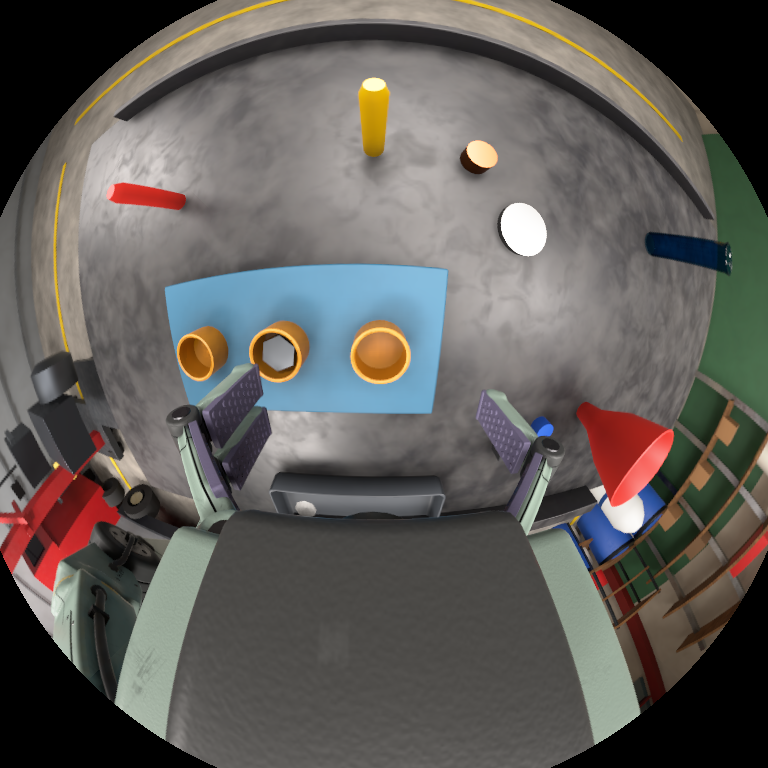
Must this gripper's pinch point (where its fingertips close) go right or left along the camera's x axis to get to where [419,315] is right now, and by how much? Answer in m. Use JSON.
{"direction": "right", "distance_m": 0.036}

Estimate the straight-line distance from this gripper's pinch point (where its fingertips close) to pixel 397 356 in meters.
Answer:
0.095

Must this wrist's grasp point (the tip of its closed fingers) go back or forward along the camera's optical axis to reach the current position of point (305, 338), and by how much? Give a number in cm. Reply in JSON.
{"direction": "forward", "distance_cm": 7.2}

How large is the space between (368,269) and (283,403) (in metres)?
0.151

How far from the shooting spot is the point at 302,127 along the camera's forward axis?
133mm

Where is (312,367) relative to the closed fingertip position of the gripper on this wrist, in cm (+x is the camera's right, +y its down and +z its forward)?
(-5.9, -2.5, 9.1)

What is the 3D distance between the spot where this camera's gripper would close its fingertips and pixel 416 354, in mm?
103

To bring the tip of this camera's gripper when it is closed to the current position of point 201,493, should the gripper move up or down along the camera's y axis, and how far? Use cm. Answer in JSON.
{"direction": "down", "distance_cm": 1.8}

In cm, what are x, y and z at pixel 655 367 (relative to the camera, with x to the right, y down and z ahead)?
(47.3, -2.9, 25.4)

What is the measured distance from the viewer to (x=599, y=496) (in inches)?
61.33

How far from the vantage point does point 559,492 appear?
363mm

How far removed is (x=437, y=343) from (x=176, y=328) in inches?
10.44

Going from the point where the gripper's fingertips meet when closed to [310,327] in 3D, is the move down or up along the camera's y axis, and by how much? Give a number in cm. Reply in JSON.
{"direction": "up", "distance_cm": 5.9}

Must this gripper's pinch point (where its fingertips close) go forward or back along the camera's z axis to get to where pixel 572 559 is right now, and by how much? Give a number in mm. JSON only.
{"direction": "back", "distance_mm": 102}

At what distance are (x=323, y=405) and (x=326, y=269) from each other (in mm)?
127

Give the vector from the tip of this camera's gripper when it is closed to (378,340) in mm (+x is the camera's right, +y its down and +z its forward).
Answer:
(2, -47, 79)

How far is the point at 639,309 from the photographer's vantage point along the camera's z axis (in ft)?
0.696

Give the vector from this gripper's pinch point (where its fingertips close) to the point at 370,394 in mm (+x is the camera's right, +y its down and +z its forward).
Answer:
(-6, 0, 106)

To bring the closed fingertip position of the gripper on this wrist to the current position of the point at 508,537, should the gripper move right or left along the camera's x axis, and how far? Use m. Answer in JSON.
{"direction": "right", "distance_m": 0.018}

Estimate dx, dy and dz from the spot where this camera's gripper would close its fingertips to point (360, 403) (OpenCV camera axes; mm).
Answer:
(-16, 8, 109)
